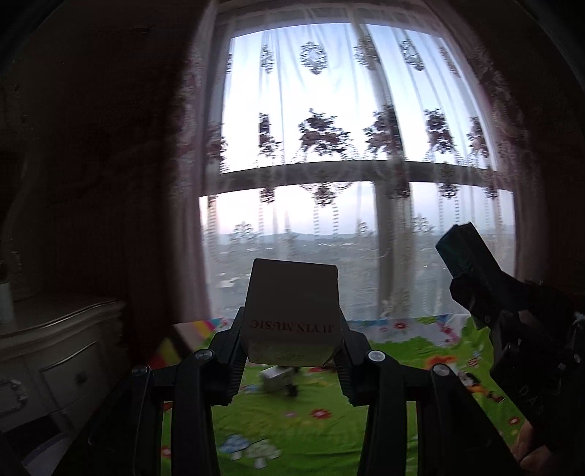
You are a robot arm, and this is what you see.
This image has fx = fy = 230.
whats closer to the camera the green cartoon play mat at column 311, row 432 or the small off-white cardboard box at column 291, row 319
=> small off-white cardboard box
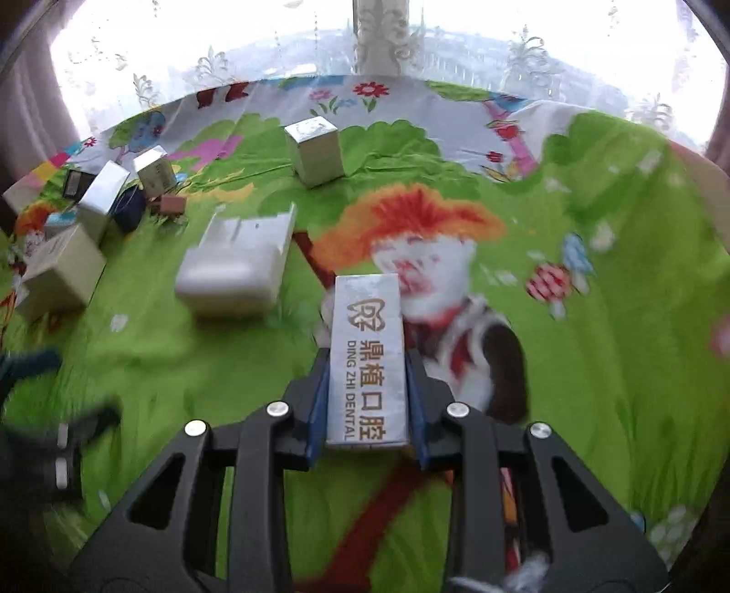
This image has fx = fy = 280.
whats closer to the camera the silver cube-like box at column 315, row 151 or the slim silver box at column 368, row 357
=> slim silver box
